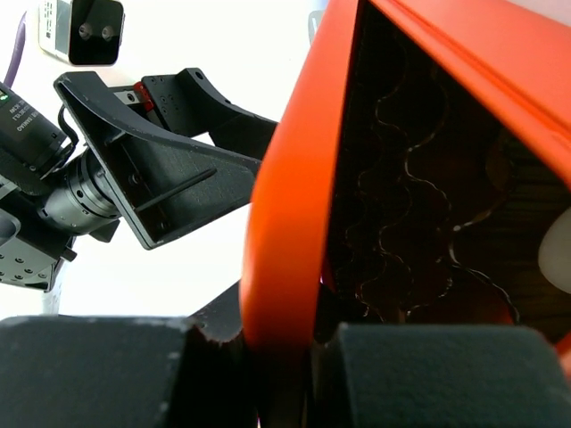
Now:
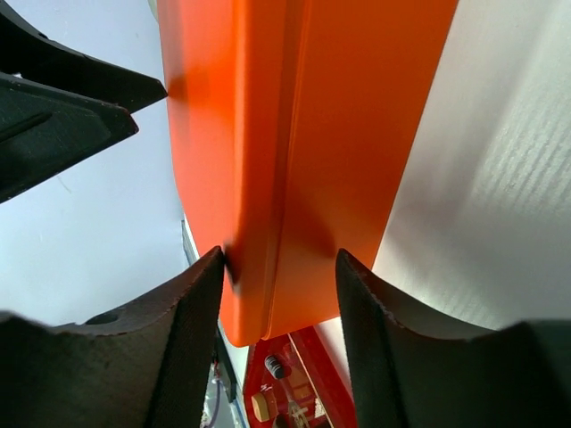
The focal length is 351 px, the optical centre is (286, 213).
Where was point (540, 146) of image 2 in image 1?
out of view
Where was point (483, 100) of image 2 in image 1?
out of view
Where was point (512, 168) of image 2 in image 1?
out of view
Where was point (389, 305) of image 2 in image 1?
on the gripper
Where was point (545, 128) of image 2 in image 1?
out of view
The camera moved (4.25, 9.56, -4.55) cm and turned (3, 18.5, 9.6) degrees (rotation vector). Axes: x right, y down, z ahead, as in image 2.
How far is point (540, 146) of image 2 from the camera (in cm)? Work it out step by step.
Same point in image 1: out of view, so can't triangulate
Estimated depth ~ 9.0 cm
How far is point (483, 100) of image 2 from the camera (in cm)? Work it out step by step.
Same point in image 1: out of view, so can't triangulate
Estimated depth ~ 10.2 cm
